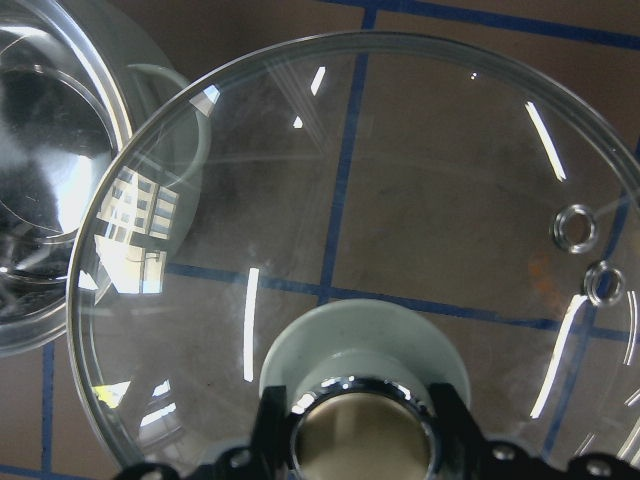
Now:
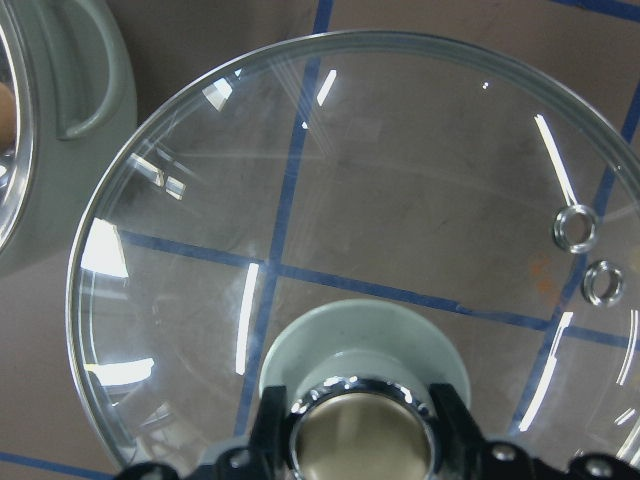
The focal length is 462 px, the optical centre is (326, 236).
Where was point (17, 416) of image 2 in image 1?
[92, 441]
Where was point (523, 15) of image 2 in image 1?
[538, 51]
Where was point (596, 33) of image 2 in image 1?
[605, 62]
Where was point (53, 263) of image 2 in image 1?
hidden
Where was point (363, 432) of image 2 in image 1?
moved
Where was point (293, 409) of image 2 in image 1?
moved
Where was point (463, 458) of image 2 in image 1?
on the gripper
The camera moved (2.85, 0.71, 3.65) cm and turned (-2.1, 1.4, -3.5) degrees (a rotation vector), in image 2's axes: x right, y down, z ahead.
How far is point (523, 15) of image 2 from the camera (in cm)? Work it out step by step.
Match in image 1: (538, 51)
Lens distortion: small
Without the rotation = (538, 51) rotated by (2.1, -1.4, 3.5) degrees = (539, 46)
Disparity in y = 46 - 15 = 31 px
Pixels from centre = 46 - 236 = -190 px
Depth = (focal length * move down - pixels from centre * move ahead) / disparity = (462 * 0.71 - (-190) * 3.65) / 31 = (328.02 - (-693.5)) / 31 = 1021.52 / 31 = 33.0 cm
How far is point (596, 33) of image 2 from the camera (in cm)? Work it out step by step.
Match in image 1: (605, 62)
Lens distortion: small
Without the rotation = (605, 62) rotated by (2.1, -1.4, 3.5) degrees = (604, 62)
Disparity in y = 62 - 33 = 29 px
Pixels from centre = 62 - 236 = -174 px
Depth = (focal length * move down - pixels from centre * move ahead) / disparity = (462 * 0.71 - (-174) * 3.65) / 29 = (328.02 - (-635.1)) / 29 = 963.12 / 29 = 33.2 cm
